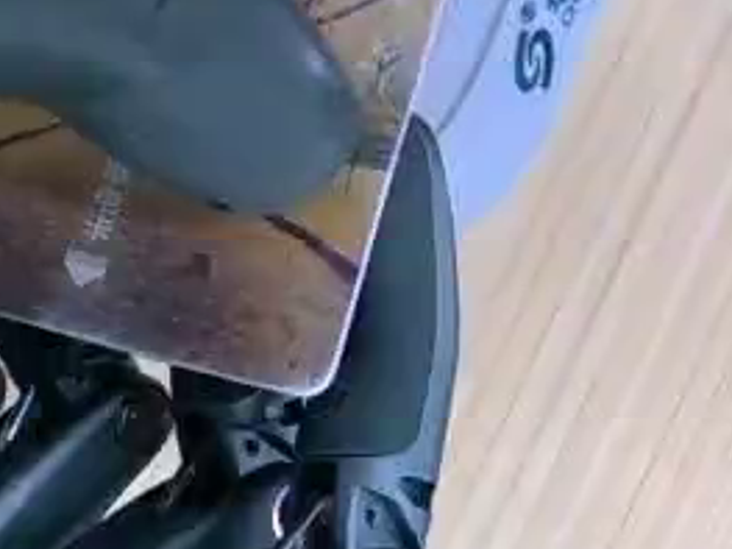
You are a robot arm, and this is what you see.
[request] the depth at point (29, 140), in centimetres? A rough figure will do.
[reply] about 12 centimetres
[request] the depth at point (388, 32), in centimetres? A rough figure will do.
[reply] about 13 centimetres
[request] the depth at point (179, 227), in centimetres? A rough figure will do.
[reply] about 12 centimetres
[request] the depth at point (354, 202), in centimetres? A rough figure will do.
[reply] about 12 centimetres
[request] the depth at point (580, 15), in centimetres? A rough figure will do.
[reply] about 19 centimetres
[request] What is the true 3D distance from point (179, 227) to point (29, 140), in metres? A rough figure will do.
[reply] about 0.02 metres
